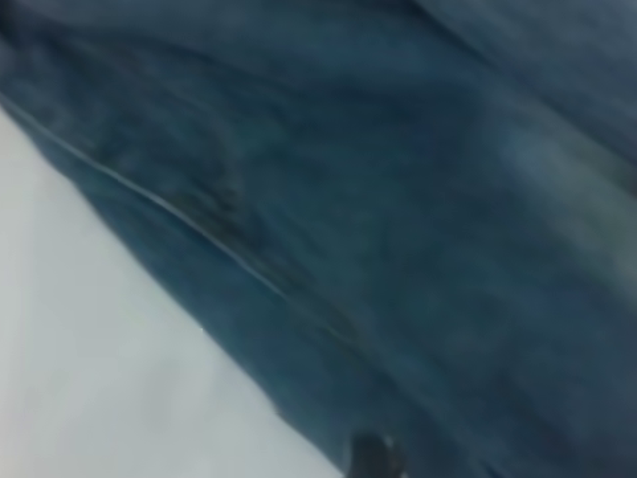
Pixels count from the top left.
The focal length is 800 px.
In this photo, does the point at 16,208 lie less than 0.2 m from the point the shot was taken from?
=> No
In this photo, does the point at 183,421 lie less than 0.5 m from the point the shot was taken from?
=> Yes
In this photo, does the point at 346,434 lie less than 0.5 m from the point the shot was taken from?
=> Yes
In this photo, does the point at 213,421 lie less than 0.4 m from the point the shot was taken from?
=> Yes
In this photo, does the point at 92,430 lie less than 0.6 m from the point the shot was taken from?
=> Yes
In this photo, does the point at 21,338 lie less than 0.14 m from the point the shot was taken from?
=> No
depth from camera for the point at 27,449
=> About 0.311 m from the camera.
